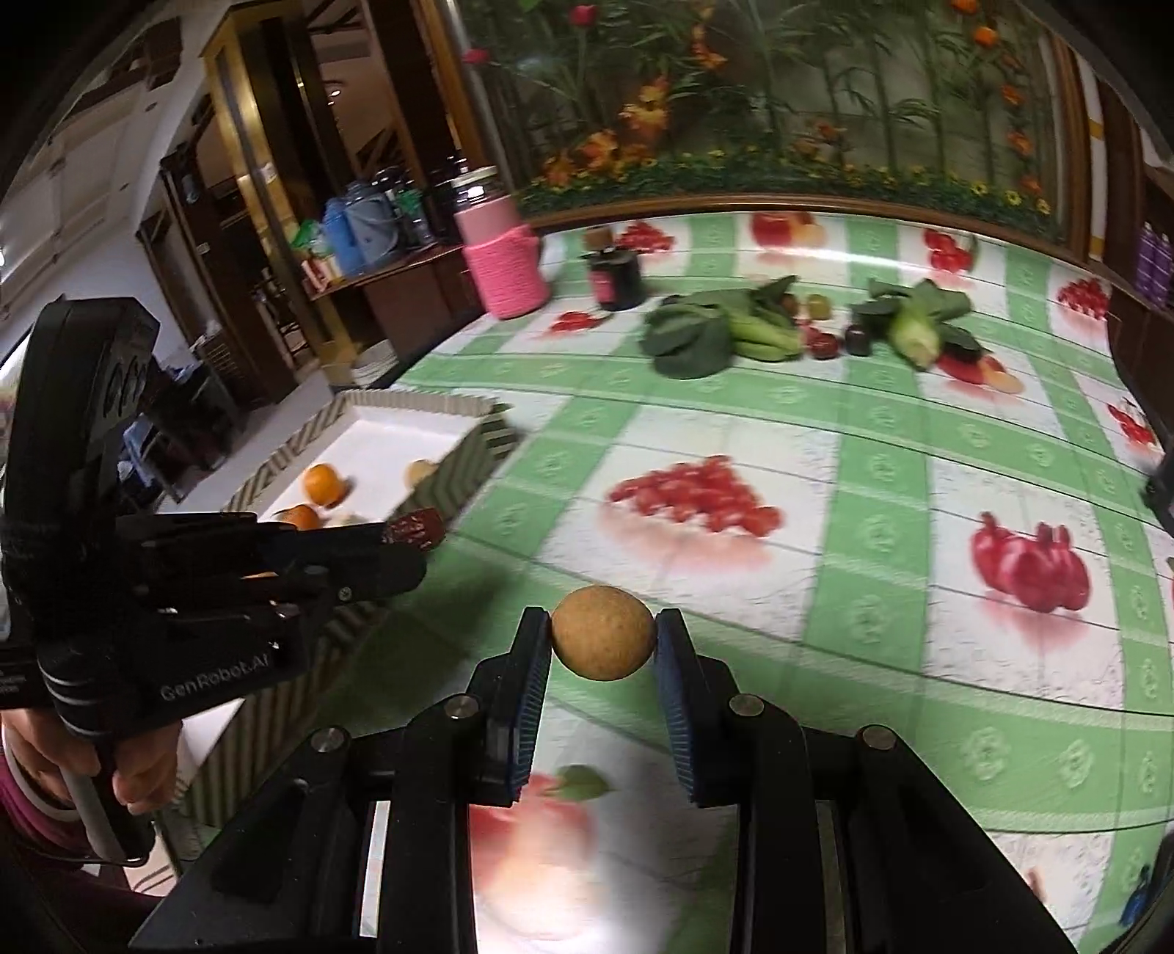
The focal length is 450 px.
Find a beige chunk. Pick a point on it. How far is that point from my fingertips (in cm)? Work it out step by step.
Where the fingertips would meet: at (602, 629), depth: about 12.9 cm
Beige chunk: at (605, 634), depth: about 11.0 cm
Ahead = object depth - fingertip depth = 11.0 - 12.9 = -1.9 cm
Right of the fingertips: about 0.1 cm
Down from the fingertips: about -0.4 cm
Straight-line distance = sqrt(ahead^2 + right^2 + down^2) = sqrt((-1.9)^2 + 0.1^2 + (-0.4)^2) = 1.9 cm
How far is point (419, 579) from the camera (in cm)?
16.5
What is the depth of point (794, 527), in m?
0.208
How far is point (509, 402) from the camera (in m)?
0.354
